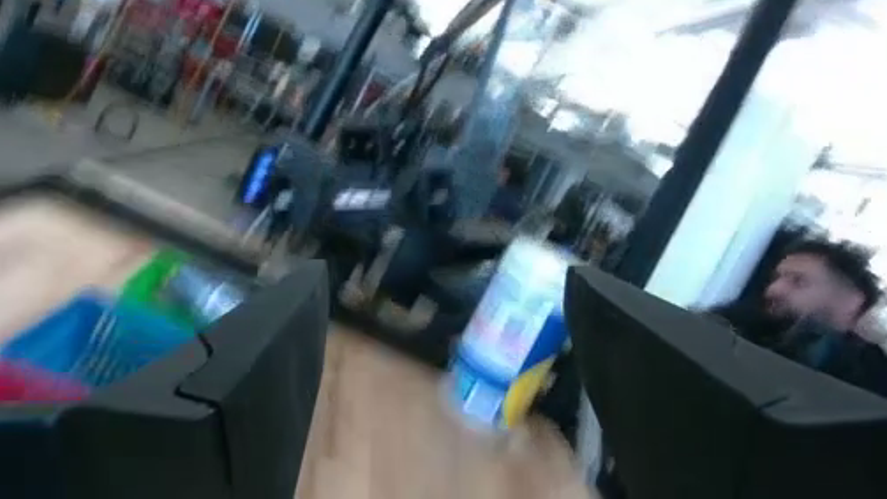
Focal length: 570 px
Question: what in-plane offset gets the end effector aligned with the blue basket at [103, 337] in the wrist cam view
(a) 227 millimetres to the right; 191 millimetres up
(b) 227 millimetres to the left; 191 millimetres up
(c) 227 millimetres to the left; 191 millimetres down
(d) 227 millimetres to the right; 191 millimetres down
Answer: (c)

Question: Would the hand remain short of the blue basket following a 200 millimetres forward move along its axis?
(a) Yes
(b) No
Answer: (a)

